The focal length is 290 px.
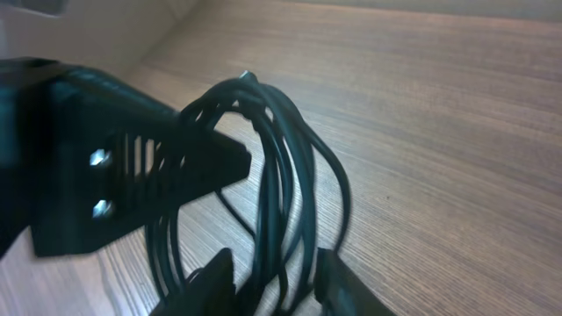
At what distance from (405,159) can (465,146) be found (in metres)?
0.07

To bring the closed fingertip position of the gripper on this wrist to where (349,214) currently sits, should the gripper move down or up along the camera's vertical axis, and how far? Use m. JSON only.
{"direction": "down", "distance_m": 0.031}

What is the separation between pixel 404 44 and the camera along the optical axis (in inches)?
17.01

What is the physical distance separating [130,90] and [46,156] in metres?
0.04

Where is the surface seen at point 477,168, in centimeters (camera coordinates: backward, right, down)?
(-30.1, 21.2, 1.2)

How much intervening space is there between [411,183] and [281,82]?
0.902 ft

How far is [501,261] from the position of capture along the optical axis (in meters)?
0.25

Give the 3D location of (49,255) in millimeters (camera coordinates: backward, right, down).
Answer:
(-101, -82, 35)

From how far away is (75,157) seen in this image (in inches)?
3.72

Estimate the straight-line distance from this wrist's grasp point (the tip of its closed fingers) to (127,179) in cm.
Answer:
6.4

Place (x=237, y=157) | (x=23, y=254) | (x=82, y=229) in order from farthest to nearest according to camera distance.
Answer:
(x=23, y=254)
(x=237, y=157)
(x=82, y=229)

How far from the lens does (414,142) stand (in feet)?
1.13

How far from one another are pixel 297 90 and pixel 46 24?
57.3 cm

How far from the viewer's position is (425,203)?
302 mm

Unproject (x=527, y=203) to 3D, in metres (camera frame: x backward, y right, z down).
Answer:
(-0.267, 0.236, 0.044)

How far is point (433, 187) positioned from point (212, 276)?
0.30 m

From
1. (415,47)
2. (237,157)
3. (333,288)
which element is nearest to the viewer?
(333,288)

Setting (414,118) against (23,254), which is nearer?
(414,118)

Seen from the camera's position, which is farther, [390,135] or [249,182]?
[249,182]

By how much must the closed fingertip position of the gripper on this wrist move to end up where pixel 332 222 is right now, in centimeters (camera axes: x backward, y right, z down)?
(-23.4, 6.3, 4.1)

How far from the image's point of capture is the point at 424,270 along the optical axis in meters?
0.27

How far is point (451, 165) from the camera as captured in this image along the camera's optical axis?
31.2cm

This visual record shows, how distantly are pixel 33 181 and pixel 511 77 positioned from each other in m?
0.45

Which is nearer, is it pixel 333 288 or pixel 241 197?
pixel 333 288

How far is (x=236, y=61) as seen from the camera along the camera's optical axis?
578 millimetres

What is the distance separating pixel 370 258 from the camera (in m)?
0.29

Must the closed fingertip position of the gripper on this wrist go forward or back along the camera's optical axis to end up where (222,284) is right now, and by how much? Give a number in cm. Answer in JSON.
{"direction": "back", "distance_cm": 1.7}
